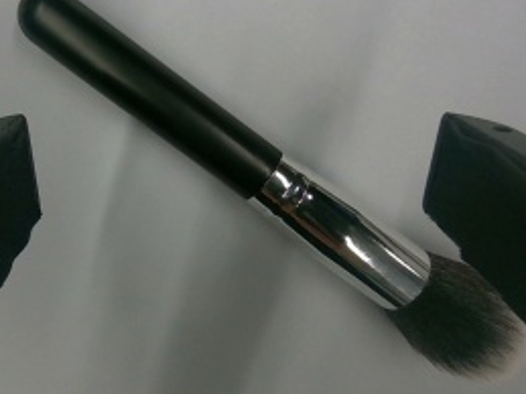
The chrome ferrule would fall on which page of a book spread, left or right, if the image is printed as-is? Right.
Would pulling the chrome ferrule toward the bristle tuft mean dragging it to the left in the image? No.
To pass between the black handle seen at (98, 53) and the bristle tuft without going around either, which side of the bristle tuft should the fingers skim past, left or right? Left.
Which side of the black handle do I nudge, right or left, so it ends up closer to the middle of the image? Left.
